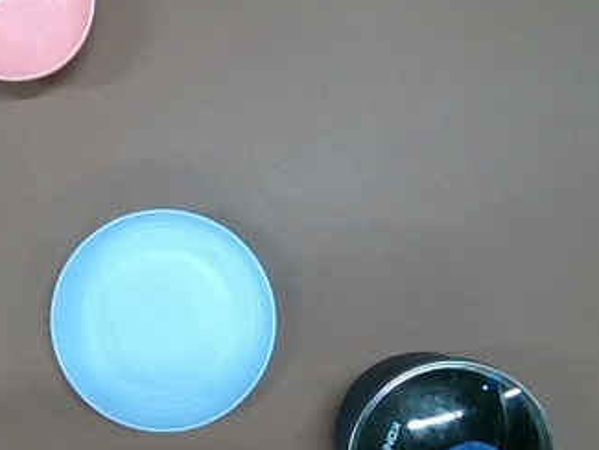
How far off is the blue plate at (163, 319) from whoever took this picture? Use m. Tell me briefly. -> From the lens, the blue plate at (163, 319) is about 0.639 m away.
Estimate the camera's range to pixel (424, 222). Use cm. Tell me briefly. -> The distance from the camera to pixel (424, 222) is 67.7 cm.
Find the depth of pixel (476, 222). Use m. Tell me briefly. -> The estimated depth of pixel (476, 222) from the camera is 0.683 m.
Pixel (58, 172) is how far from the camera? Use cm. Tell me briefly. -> Pixel (58, 172) sits 63.8 cm from the camera.
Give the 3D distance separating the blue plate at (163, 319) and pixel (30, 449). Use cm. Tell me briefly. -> The Euclidean distance from the blue plate at (163, 319) to pixel (30, 449) measures 17.5 cm.
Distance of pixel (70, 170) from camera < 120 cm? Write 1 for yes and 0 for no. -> 1
